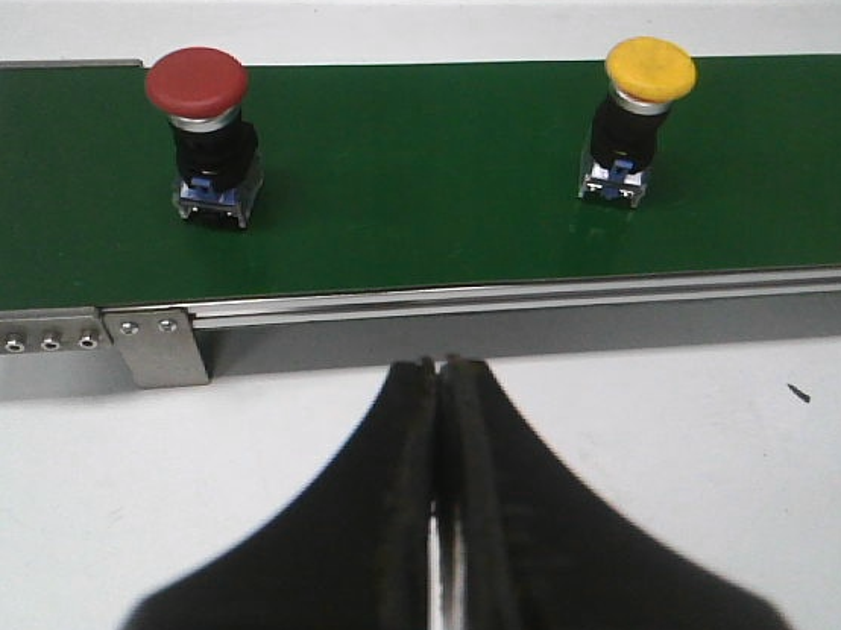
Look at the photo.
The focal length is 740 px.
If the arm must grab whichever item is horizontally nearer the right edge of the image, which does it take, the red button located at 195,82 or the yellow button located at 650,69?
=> the yellow button
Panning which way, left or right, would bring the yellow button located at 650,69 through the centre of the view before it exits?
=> right
